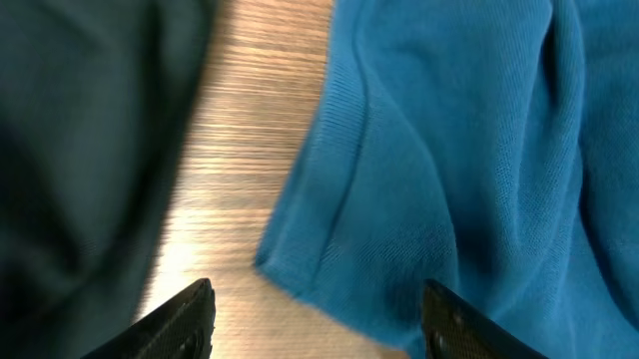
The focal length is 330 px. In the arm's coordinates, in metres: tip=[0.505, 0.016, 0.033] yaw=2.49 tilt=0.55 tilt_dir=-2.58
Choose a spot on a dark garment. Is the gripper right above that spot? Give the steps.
Dark garment: pixel (103, 58)
Where the gripper would land: (300, 270)
Offset right in the picture ≈ -0.065 m
Offset up in the picture ≈ 0.070 m
Picture right, in the arm's axes = (cos(yaw), sin(yaw)) = (cos(2.49), sin(2.49)) = (-0.795, 0.606)
Picture up, in the arm's axes = (-sin(yaw), cos(yaw)) = (-0.606, -0.795)
Move = offset right × picture right + offset up × picture up = -0.065 × (-0.795, 0.606) + 0.070 × (-0.606, -0.795) = (0.009, -0.095) m
New position = tip + move = (0.505, 0.016) + (0.009, -0.095) = (0.514, -0.079) m
Distance to move = √(0.009² + (-0.095)²) = 0.095 m
Lined up (within 0.02 m)? 0.095 ≥ 0.02, so no
